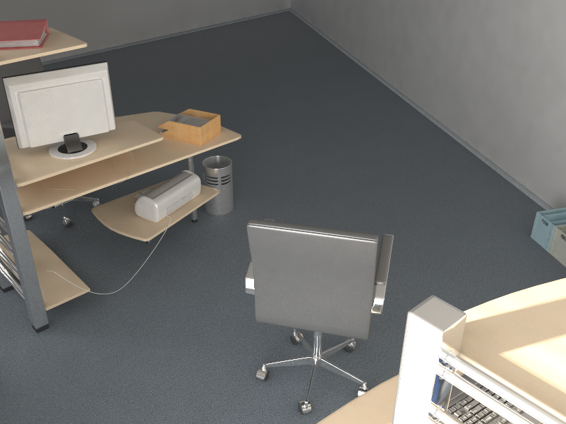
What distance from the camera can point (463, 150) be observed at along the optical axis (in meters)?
5.34

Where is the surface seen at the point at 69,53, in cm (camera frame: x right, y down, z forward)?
(-265, -197, 757)

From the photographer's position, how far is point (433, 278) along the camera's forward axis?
3773mm

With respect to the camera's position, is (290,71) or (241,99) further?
(290,71)

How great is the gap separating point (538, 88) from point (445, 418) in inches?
150

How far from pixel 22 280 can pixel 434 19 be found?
425cm

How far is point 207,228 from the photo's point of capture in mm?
4233

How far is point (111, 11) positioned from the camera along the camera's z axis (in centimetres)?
774

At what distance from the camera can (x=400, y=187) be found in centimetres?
476

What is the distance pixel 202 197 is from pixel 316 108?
248 centimetres

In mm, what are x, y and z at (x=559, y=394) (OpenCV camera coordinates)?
(458, 303, 1049)

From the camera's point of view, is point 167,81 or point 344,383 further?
point 167,81

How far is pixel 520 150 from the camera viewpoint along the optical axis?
15.5ft

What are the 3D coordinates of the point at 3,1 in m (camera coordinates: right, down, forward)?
(-3.13, -2.36, 6.80)

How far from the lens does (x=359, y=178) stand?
193 inches

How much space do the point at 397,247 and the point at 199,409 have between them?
1.78 m

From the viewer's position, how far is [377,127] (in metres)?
5.75

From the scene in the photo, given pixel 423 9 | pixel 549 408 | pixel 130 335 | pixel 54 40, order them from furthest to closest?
1. pixel 423 9
2. pixel 130 335
3. pixel 54 40
4. pixel 549 408

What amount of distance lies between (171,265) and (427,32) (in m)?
3.46

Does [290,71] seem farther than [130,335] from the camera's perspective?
Yes

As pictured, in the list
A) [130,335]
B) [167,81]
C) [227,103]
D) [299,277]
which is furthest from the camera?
[167,81]

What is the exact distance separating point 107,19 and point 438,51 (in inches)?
169

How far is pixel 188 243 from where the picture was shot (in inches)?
160
